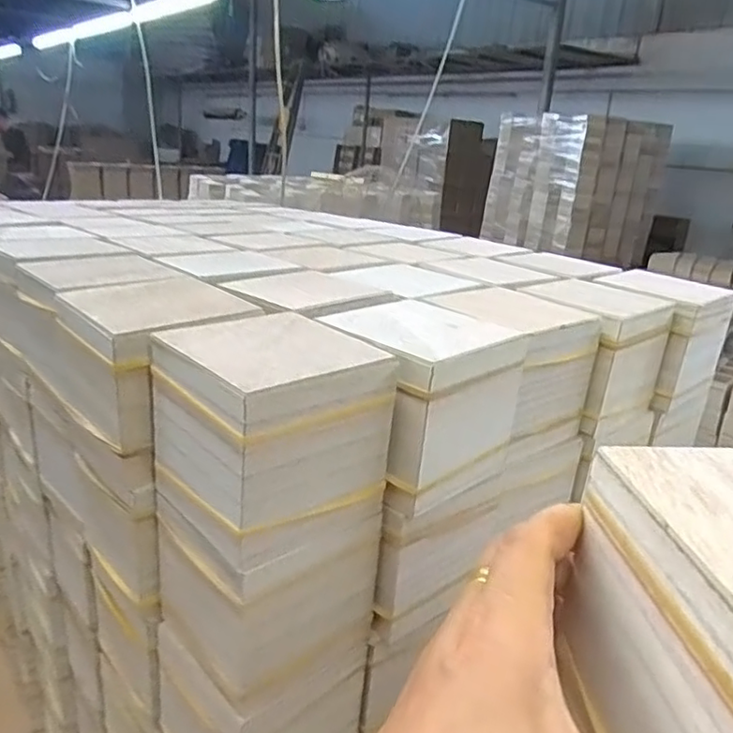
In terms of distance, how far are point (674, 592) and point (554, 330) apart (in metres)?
0.242

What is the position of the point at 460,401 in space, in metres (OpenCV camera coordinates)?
(0.050, 0.019, 0.334)

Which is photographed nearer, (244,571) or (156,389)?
(244,571)

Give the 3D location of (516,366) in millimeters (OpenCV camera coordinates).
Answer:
(86, 0, 364)

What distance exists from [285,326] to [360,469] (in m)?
0.086

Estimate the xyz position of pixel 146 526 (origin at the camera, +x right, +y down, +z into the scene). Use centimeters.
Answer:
(-12.3, 9.0, 35.4)

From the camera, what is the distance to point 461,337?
34.2 centimetres

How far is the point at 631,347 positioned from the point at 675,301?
0.068 m

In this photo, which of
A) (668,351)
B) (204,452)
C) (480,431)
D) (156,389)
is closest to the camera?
(204,452)

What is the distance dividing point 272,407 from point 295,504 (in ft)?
0.182

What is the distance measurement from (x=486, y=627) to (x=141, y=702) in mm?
327

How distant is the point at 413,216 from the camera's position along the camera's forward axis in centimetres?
289.3

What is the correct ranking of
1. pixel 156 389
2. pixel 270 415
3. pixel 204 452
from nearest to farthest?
pixel 270 415
pixel 204 452
pixel 156 389

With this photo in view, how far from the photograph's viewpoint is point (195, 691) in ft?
1.133

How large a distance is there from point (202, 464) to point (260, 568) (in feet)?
0.181

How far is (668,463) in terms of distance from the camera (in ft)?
0.652

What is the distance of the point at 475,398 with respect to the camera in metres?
0.344

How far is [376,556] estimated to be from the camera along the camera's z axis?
34.9 centimetres

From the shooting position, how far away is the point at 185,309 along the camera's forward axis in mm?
353

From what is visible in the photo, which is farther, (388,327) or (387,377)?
(388,327)

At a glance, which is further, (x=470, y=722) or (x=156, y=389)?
(x=156, y=389)

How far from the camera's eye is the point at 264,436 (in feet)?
0.878

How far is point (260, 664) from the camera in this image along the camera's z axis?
314 mm
